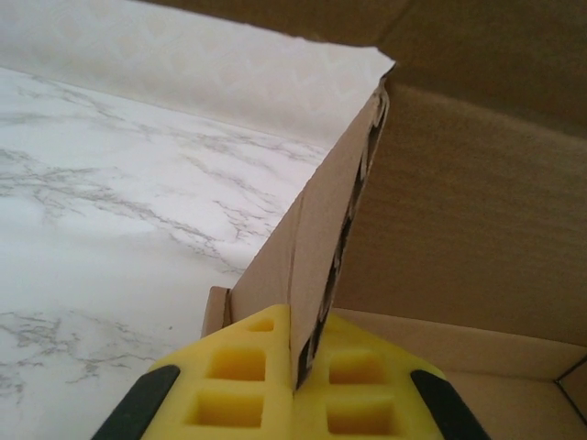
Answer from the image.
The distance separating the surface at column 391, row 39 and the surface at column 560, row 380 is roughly 30.2cm.
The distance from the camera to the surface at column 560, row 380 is 25.6cm.
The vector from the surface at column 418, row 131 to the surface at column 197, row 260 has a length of 21.4cm.
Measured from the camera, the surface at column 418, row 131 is 8.5cm away.
